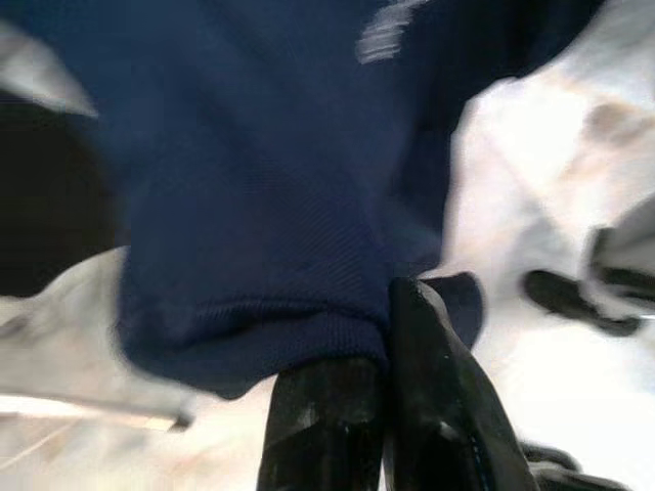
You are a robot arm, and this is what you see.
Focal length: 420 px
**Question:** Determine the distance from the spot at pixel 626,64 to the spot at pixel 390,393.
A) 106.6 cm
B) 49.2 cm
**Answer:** A

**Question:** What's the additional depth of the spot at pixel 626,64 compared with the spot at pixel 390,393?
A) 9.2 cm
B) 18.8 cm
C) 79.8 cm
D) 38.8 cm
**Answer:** C

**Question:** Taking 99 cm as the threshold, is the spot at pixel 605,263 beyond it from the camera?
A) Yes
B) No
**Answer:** B

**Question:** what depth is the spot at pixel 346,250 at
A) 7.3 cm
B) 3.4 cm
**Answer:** A

